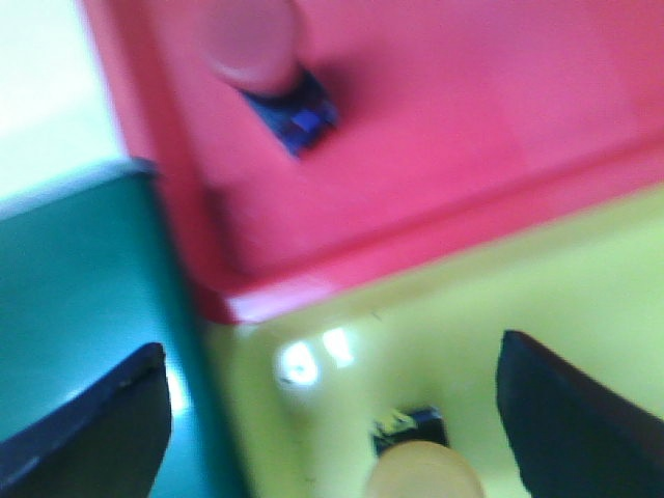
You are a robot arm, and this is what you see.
* **left or right from the jaws to the yellow cap seen at (426, 471):** right
* **left or right from the jaws to the yellow tray seen at (580, 300):** right
* **left or right from the jaws to the red tray seen at (467, 146):** right
* **left or right from the jaws to the green belt seen at (396, 423):** right
* **left or right from the jaws to the red-capped button seen at (253, 47):** left
* **approach-axis distance from the gripper tips to the yellow tray seen at (580, 300):** 0.099 meters
* **tool-frame up/down offset to the red-capped button seen at (253, 47):** up: 0.071 meters
